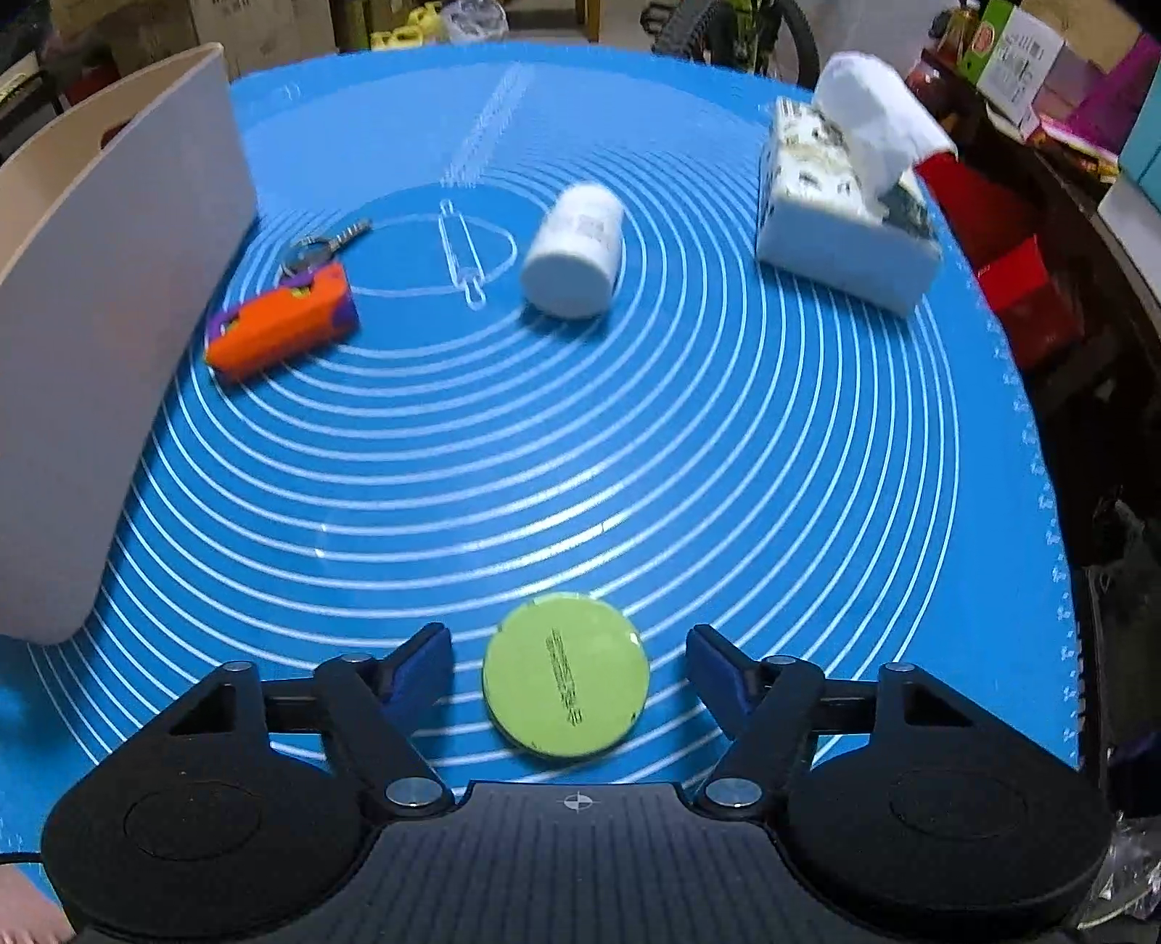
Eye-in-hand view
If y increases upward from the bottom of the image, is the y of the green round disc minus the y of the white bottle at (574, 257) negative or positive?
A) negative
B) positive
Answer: A) negative
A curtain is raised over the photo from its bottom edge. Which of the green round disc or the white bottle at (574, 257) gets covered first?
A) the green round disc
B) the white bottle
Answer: A) the green round disc
